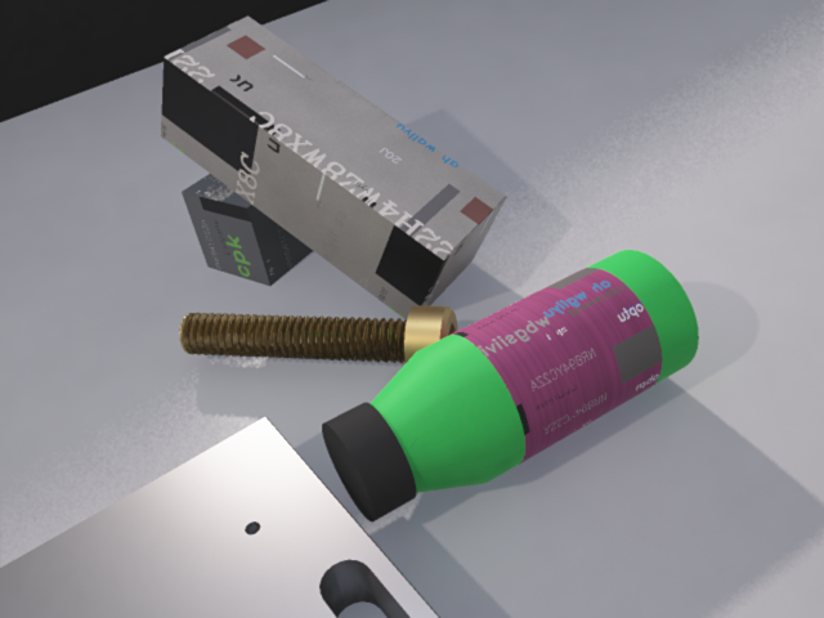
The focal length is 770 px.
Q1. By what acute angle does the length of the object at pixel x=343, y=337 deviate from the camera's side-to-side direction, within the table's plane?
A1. About 12°

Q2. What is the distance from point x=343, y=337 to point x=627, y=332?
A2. About 97 mm

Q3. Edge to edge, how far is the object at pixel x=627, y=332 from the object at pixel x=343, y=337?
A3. About 9 mm

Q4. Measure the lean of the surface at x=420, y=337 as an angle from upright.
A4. About 46°

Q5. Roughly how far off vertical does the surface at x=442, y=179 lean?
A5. About 62°

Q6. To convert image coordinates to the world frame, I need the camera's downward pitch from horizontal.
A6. About 37°

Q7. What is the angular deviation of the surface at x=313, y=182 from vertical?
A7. About 0°

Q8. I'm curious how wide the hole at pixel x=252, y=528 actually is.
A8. About 4 mm

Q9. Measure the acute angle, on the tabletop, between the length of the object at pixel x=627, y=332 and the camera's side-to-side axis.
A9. About 31°

